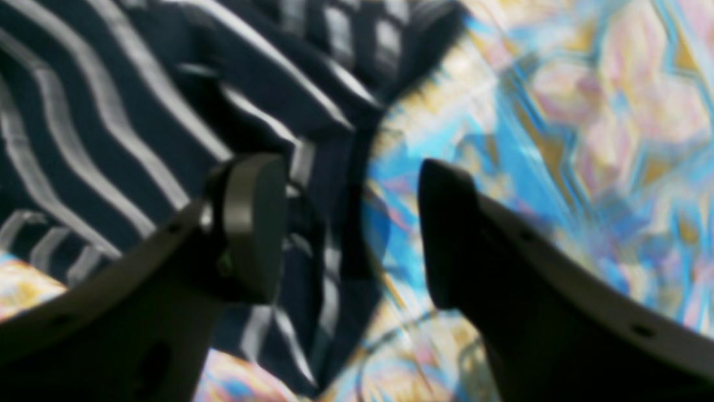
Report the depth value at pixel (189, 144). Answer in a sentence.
In camera coordinates, pixel (189, 144) has a depth of 200 millimeters.

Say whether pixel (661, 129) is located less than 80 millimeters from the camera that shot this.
no

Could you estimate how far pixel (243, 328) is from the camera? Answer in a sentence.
The camera sees pixel (243, 328) at a depth of 209 millimeters.

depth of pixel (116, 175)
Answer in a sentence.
The depth at pixel (116, 175) is 206 millimeters.

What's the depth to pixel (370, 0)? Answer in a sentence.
The camera sees pixel (370, 0) at a depth of 182 millimeters.

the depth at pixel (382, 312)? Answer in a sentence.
In camera coordinates, pixel (382, 312) has a depth of 203 millimeters.

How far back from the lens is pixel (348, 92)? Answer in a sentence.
The photo places pixel (348, 92) at a depth of 190 millimeters.

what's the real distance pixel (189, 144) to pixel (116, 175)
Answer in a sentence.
The distance of pixel (189, 144) from pixel (116, 175) is about 51 millimeters.

